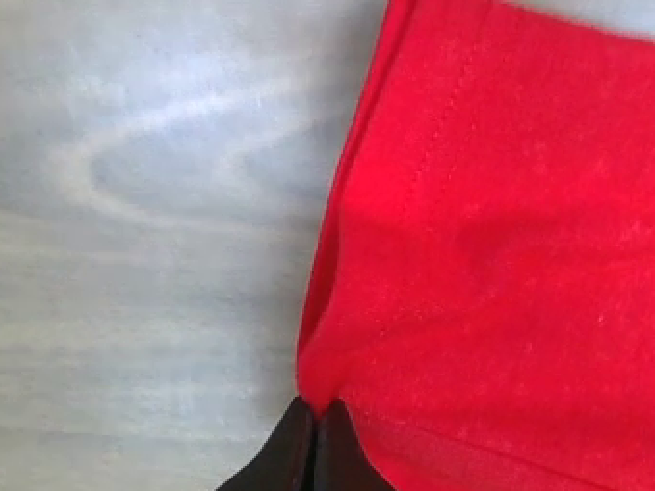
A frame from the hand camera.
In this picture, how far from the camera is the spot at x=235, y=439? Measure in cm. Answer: Approximately 17.9 cm
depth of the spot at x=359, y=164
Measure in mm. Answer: Approximately 162 mm
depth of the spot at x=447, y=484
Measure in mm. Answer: Approximately 176 mm
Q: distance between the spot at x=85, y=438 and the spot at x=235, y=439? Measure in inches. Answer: Approximately 1.5 in
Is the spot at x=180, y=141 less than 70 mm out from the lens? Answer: No
